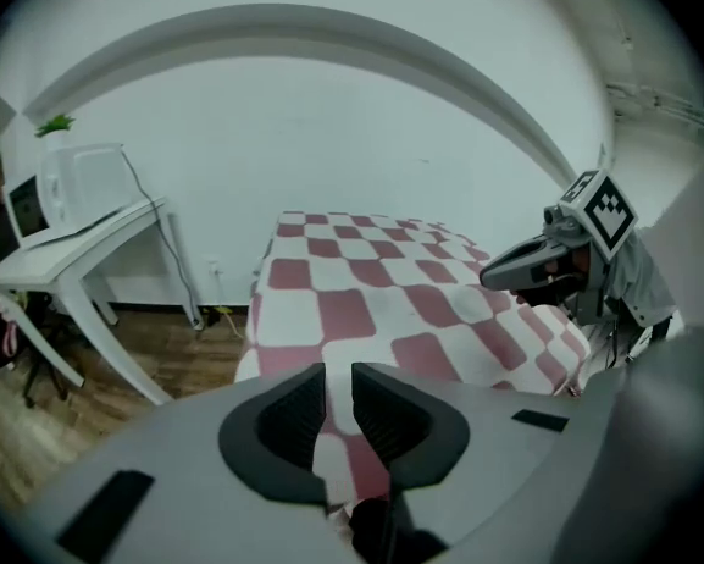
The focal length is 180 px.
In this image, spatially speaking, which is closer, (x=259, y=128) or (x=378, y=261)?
(x=378, y=261)

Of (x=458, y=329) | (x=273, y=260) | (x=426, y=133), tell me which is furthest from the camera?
(x=426, y=133)

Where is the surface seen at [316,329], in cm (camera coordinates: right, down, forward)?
(-3.9, 5.3, 19.9)

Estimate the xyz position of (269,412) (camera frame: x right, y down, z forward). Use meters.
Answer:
(-0.032, 0.052, 0.060)

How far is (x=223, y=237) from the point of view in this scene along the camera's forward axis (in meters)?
0.737

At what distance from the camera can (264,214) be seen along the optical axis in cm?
73.6

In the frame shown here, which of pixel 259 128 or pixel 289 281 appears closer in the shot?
pixel 289 281

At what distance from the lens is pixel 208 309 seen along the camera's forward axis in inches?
36.53

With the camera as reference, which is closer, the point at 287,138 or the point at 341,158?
the point at 287,138

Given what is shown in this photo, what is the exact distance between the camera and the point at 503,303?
29.1 centimetres

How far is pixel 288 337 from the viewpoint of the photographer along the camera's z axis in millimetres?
183

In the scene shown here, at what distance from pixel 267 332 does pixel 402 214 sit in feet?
2.964

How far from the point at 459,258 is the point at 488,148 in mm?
951

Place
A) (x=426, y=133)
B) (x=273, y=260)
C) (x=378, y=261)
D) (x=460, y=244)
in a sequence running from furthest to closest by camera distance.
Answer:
(x=426, y=133)
(x=460, y=244)
(x=378, y=261)
(x=273, y=260)

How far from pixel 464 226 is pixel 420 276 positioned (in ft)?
3.286

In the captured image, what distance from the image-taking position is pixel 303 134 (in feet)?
1.943

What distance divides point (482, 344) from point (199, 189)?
1.022 meters

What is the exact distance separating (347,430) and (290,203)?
0.818 m

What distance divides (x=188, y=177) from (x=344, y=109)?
28.13 inches

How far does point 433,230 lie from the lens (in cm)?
56.3

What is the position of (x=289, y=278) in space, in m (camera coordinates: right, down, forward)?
(-0.092, -0.004, 0.261)

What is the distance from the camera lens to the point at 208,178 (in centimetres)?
57.2

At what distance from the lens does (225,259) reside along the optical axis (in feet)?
2.627
